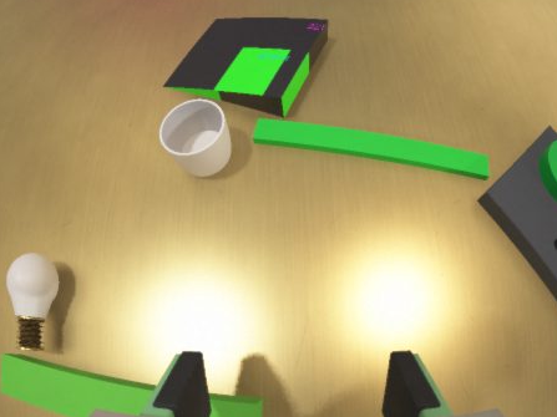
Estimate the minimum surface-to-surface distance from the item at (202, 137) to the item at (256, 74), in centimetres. Around 2.0 centimeters
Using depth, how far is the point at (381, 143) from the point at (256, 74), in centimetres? Around 7.9 centimeters
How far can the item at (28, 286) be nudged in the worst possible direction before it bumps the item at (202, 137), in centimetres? Around 8.5 centimeters
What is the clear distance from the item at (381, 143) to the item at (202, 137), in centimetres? Around 1.1 centimeters
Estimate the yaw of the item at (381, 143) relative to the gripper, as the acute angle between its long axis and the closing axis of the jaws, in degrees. Around 10°
